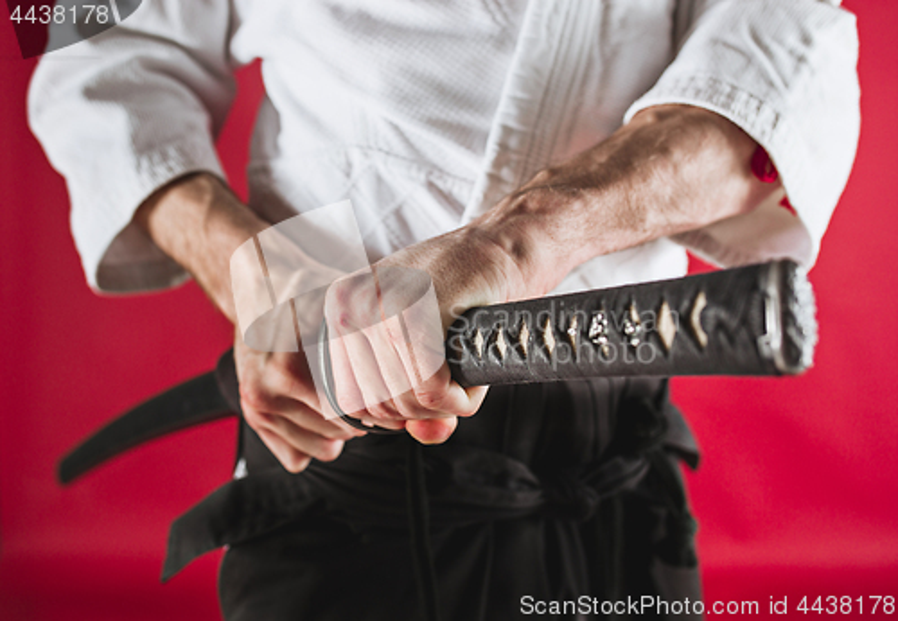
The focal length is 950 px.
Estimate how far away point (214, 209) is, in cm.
72.8
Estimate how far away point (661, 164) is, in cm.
60.5
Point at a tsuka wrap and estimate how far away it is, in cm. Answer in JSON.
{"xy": [643, 329], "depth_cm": 40.9}
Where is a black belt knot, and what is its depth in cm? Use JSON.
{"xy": [570, 496], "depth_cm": 71.8}
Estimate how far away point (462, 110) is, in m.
0.682
